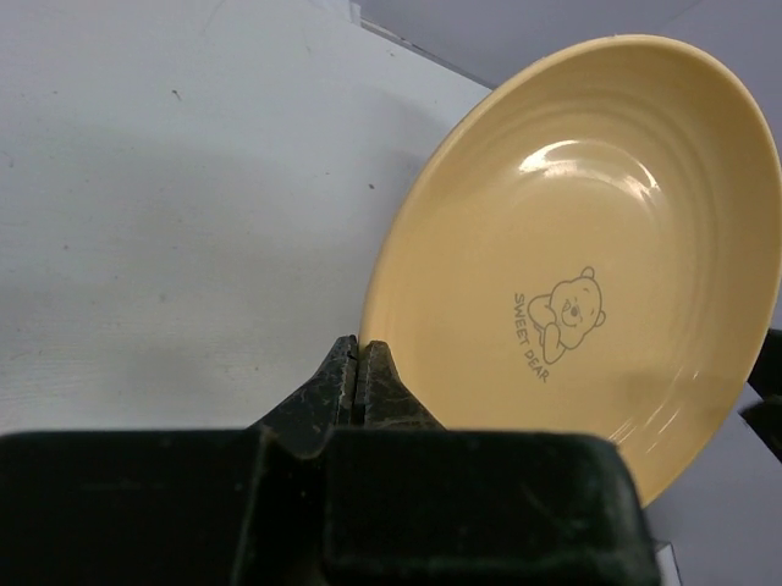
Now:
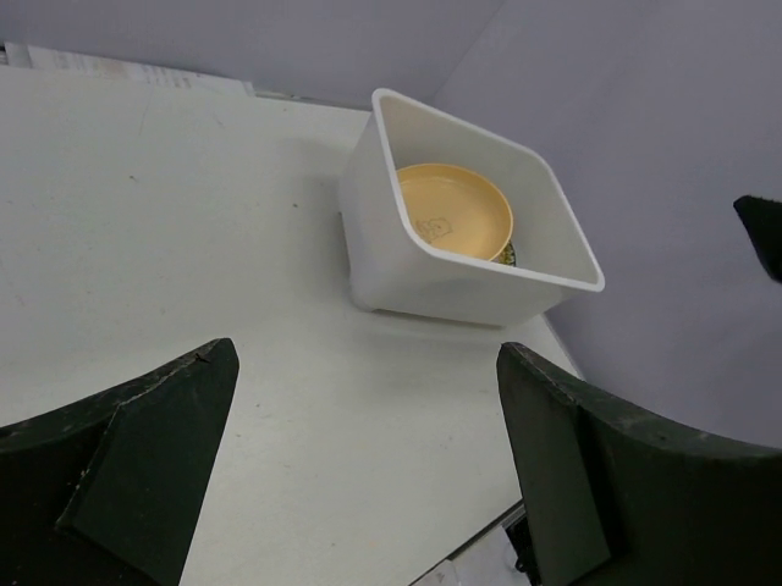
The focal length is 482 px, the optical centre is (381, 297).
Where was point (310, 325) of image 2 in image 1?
hidden
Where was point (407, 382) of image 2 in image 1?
hidden
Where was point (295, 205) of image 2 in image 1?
[371, 186]
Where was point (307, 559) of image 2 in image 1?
out of view
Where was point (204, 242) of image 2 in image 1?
[246, 209]
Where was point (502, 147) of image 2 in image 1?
hidden
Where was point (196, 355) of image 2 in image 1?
on the gripper
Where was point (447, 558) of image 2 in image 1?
out of view
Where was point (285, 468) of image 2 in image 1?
hidden
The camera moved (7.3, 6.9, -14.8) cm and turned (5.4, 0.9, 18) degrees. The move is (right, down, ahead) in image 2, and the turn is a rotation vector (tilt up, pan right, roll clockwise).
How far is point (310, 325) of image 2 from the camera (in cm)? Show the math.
In image 1: hidden, so can't triangulate
Depth ≈ 58.1 cm
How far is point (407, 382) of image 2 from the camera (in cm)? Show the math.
In image 1: hidden, so can't triangulate
Depth ≈ 61.2 cm
